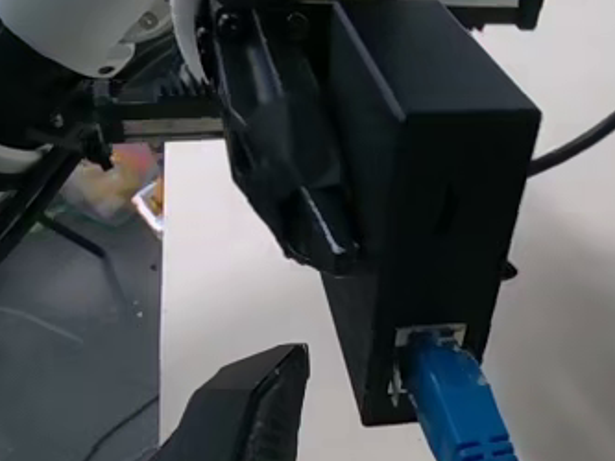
Please estimate how far the point at (301, 366) lies from the point at (194, 111). Answer in inches.
It's about 3.9 inches.
Is the point at (431, 334) or is the point at (229, 80) the farther one from the camera?
That's the point at (229, 80).
Please determine how far apart the point at (385, 332) and the point at (431, 334) are. Answer in inches.
My estimate is 0.3 inches.
Find the distance between the point at (229, 80) and the point at (508, 194). Answer in inches.
Approximately 2.4 inches.
From this vantage point, how far off is the point at (301, 366) in inches?
It's 4.2 inches away.
Estimate depth: the point at (508, 194). Answer in inches.
Its depth is about 4.3 inches.
How far away does the point at (45, 189) sit from the point where this was shot in inches?
About 11.2 inches from the camera.
I'd like the distance from the camera to the point at (194, 111). Answer in inches.
Roughly 7.5 inches from the viewpoint.
